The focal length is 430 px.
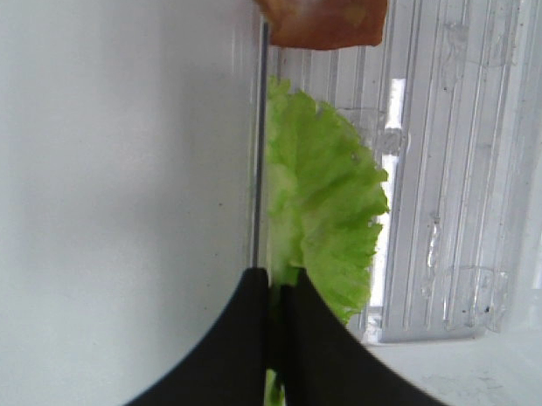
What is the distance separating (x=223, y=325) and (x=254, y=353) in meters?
0.012

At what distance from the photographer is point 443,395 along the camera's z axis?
0.704 feet

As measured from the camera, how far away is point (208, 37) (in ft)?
0.516

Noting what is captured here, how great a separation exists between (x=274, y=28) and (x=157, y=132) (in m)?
0.058

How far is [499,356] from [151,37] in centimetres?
21.5

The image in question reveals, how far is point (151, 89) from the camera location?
0.157m

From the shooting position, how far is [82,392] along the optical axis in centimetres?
17.6

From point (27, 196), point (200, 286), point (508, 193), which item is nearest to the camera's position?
point (27, 196)

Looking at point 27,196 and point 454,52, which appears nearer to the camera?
point 27,196

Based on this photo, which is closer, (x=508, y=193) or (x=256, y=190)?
(x=256, y=190)

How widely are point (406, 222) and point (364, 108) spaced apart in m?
0.054

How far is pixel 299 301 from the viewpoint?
9.7cm

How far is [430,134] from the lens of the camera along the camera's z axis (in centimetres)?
18.4

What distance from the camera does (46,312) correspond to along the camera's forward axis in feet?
0.545

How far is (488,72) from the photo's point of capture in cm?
18.3

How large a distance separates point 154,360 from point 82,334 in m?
0.030

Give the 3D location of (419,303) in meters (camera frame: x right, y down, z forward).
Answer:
(0.068, 0.046, 0.200)

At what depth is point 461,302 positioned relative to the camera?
0.205 m

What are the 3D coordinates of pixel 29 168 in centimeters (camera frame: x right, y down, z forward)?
(-8.6, -1.3, 15.4)

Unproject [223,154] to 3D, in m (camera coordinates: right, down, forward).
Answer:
(-0.019, -0.019, 0.168)

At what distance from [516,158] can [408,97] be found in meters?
0.060

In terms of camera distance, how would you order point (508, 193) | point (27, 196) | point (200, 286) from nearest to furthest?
point (27, 196)
point (200, 286)
point (508, 193)
